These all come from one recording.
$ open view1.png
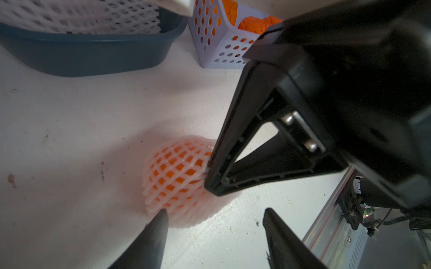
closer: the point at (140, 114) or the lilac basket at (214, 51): the point at (140, 114)
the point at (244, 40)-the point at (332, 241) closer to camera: the point at (244, 40)
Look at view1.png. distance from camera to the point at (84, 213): 0.129 meters
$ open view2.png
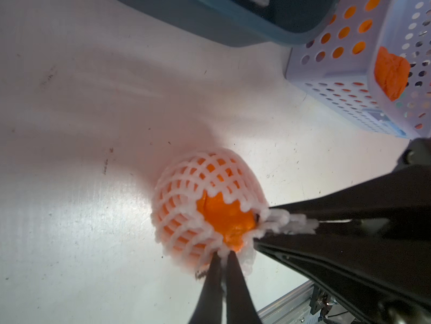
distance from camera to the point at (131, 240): 0.145 meters
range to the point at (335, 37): 0.143 meters
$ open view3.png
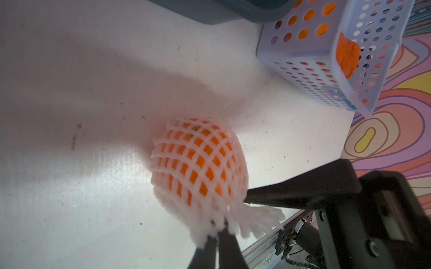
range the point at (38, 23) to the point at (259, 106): 0.195 meters
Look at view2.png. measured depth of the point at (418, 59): 0.263 meters
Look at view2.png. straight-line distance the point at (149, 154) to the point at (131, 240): 0.066 meters
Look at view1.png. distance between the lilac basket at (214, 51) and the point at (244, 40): 0.039 meters
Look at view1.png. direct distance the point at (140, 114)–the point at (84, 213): 0.098 meters
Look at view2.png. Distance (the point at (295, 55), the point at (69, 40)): 0.179 meters
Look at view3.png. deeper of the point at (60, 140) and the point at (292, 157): the point at (292, 157)
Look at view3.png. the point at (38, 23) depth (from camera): 0.076 meters
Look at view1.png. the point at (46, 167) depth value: 0.124 meters
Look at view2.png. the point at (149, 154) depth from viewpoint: 0.135 meters
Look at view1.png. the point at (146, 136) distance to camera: 0.167 meters
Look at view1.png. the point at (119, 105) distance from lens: 0.161 meters
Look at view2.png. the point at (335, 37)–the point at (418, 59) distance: 0.252 meters
